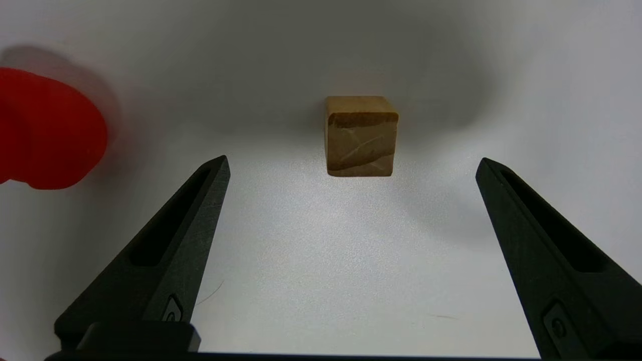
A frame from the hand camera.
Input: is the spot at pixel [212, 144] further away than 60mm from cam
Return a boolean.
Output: True
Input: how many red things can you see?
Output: there's just one red thing in view.
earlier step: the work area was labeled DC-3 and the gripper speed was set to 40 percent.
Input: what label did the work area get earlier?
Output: DC-3
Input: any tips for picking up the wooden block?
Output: center the fingers on two opposite flat sides and close them gently so it doesn't twist or slip.
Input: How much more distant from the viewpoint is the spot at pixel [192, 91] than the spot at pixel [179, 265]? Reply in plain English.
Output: 50mm more distance.
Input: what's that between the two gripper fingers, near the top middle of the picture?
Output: a small wooden block
